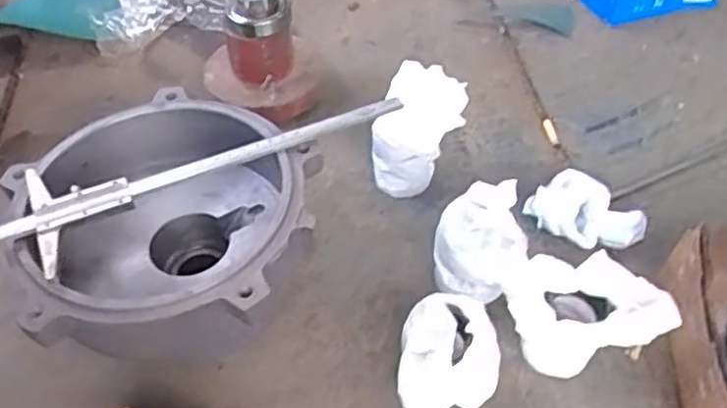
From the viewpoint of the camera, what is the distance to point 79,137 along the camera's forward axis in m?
0.51

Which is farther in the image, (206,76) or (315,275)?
(206,76)

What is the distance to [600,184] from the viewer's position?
60.2 cm

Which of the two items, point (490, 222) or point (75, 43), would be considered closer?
point (490, 222)

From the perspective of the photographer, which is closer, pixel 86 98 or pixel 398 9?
pixel 86 98

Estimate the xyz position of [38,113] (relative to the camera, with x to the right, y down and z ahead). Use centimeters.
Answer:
(-33.0, -9.2, 69.6)

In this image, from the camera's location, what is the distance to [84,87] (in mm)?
708

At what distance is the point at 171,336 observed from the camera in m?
0.42

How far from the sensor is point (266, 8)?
599 millimetres

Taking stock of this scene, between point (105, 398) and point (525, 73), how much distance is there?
0.52 m

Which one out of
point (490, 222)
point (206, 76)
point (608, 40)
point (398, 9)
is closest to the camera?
point (490, 222)

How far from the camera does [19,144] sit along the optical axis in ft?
2.19

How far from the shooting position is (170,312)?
40.2 cm

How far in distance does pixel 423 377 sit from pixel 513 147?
0.30 meters

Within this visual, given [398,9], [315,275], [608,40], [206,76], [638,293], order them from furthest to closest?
[398,9], [608,40], [206,76], [315,275], [638,293]

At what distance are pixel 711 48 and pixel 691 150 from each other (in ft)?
0.68

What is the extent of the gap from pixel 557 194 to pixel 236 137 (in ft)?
0.89

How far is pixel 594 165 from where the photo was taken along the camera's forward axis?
2.056ft

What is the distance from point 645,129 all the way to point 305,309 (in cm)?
38.7

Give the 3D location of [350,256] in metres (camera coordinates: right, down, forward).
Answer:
(-0.011, 0.043, 0.561)

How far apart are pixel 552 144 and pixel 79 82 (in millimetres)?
483

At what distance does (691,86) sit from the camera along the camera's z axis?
73.3cm

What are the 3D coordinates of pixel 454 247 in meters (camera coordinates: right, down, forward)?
(0.065, 0.031, 0.492)
